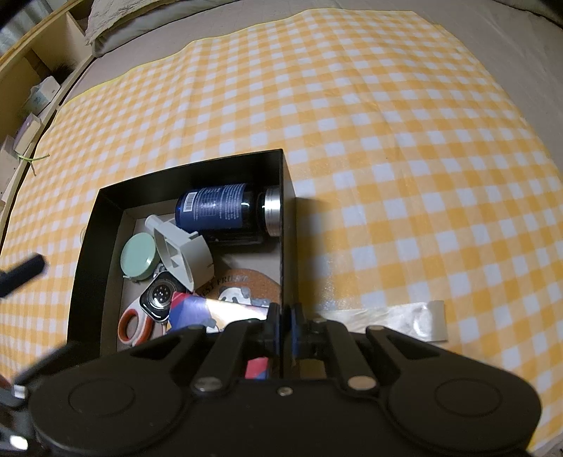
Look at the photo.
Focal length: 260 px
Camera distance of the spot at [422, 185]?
Somewhere near 8.8 inches.
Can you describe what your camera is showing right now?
A black box holding a dark blue bottle, a white plastic item, a round green item and other small things sits on a yellow and white checked cloth, with my black gripper in the foreground.
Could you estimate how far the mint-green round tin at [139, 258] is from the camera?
Its depth is about 9.3 inches.
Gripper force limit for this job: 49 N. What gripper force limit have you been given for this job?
49 N
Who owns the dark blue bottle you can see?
I can't tell from a photo.
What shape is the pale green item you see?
It is round, like a disc.
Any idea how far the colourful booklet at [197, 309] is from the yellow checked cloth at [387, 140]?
Roughly 9.6 inches.
